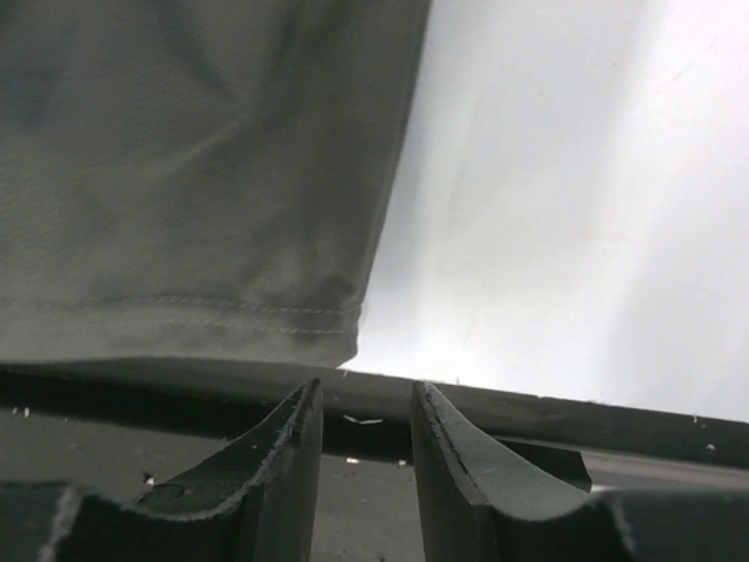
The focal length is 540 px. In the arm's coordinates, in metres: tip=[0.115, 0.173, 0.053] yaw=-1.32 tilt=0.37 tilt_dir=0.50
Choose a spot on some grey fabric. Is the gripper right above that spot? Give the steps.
Grey fabric: pixel (157, 172)
Spot straight below the gripper: (378, 319)
Gap right in the picture ≈ -0.054 m
Gap up in the picture ≈ 0.056 m
Picture right, in the arm's axes = (cos(yaw), sin(yaw)) = (cos(-1.32), sin(-1.32)) = (0.248, -0.969)
Picture up, in the arm's axes = (-sin(yaw), cos(yaw)) = (0.969, 0.248)
Move = gap right × picture right + gap up × picture up = -0.054 × (0.248, -0.969) + 0.056 × (0.969, 0.248) = (0.041, 0.066) m
Goal = tip + move = (0.115, 0.173) + (0.041, 0.066) = (0.156, 0.239) m
Length of the move = √(0.041² + 0.066²) = 0.078 m
Lined up (within 0.02 m)? 0.078 ≥ 0.02, so no
